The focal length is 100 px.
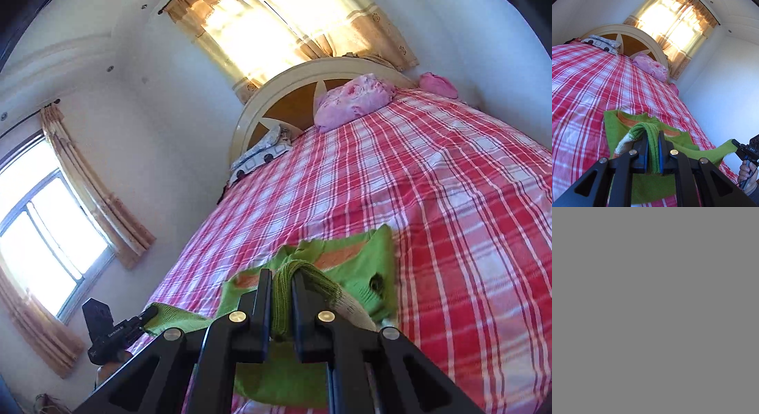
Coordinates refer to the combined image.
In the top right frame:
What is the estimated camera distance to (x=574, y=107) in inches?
8.89

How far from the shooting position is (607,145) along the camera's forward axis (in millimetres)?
215

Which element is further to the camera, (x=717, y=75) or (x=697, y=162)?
(x=717, y=75)

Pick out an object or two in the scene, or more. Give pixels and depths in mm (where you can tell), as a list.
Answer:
- pink pillow [652, 67]: 1451 mm
- small green knit sweater [615, 126]: 255 mm
- red plaid bed [569, 89]
- grey patterned pillow [602, 44]: 1095 mm
- cream headboard [631, 34]: 1431 mm

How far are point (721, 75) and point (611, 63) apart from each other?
2.024 m

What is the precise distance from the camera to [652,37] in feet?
5.349

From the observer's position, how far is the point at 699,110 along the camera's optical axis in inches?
76.37

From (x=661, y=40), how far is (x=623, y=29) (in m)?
0.793

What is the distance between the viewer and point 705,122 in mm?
1705

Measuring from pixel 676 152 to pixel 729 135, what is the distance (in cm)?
163.9

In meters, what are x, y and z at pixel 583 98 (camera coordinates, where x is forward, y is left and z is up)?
(0.275, 0.252, 0.023)

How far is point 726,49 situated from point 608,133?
2722mm

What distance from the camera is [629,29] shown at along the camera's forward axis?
1376mm

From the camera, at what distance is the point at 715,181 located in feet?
0.147

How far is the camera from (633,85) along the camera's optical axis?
2.205ft

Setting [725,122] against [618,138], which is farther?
[725,122]

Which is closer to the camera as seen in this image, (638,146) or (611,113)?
(638,146)

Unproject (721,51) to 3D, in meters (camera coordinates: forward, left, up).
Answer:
(1.793, -1.664, 1.341)
